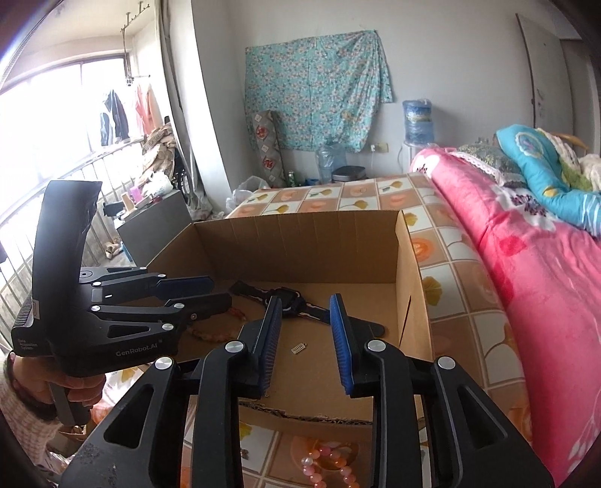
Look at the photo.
Prompt: Work out how far the tiny silver rectangular charm at (x=298, y=349) is from the camera's viewpoint. [m] Return JSON.
Response: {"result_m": 0.22}

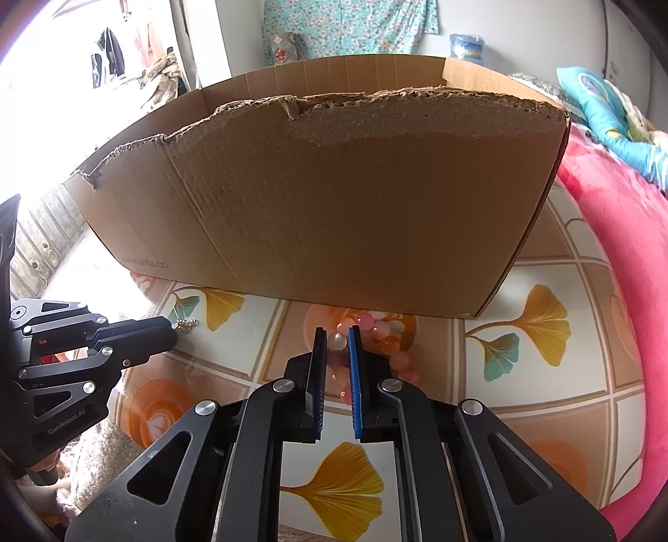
Prompt: Work out how far the spot at pixel (x=440, y=355) is from the camera's viewpoint. [m] Return JSON.
Response: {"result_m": 0.12}

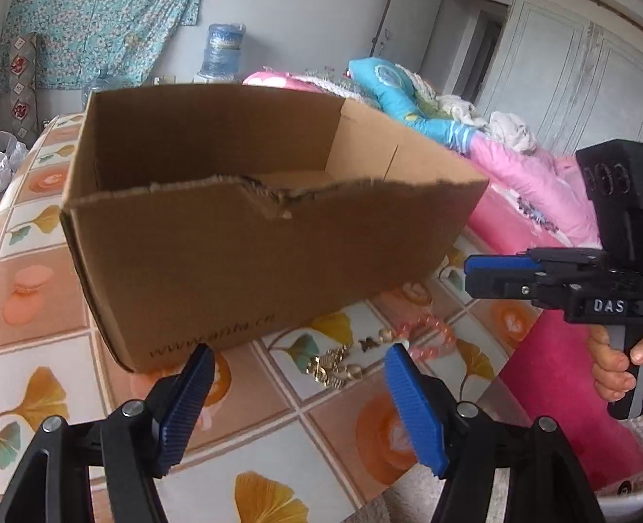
Prompt: Work out how far the spot at pixel (x=362, y=285) is from the camera's viewpoint. [m] Return JSON.
Response: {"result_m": 0.22}

